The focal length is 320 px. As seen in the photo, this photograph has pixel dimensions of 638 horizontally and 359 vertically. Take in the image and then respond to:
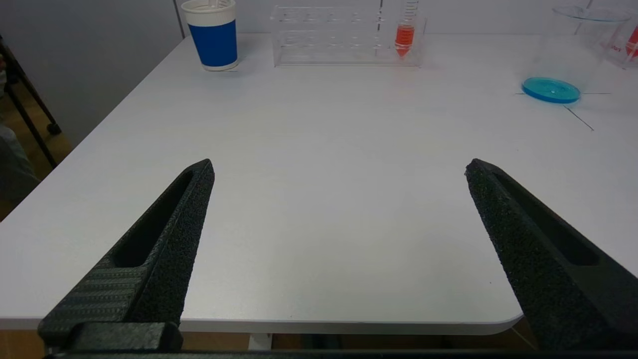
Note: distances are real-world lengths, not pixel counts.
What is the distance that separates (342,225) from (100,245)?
197 mm

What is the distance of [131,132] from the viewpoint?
38.1 cm

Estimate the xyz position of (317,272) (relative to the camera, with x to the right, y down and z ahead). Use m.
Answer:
(0.001, 0.070, 0.236)

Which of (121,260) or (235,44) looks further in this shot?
(235,44)

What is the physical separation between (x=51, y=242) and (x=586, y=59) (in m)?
0.597

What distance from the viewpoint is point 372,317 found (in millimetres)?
210

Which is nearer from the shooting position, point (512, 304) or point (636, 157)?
point (512, 304)

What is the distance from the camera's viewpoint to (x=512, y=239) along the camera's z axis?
91 mm

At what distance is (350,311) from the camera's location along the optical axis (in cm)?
21.3

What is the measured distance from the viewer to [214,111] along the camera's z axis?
0.417 meters

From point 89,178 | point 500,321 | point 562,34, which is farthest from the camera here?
point 562,34

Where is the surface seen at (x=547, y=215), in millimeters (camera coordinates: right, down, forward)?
(63, 10, 86)

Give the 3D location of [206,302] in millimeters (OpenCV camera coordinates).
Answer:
(-75, 86, 219)

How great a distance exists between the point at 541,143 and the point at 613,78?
0.851 feet

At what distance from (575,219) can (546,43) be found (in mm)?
258

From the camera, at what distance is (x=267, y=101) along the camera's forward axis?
0.434 metres

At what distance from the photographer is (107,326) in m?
0.060

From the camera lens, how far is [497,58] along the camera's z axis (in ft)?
1.812

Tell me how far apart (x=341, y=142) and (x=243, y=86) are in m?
0.199

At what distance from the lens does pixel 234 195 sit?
0.299 m

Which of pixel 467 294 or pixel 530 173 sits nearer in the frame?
pixel 467 294

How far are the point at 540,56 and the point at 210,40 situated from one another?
1.514ft

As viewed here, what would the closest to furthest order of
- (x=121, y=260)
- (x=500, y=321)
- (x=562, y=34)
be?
(x=121, y=260) < (x=500, y=321) < (x=562, y=34)
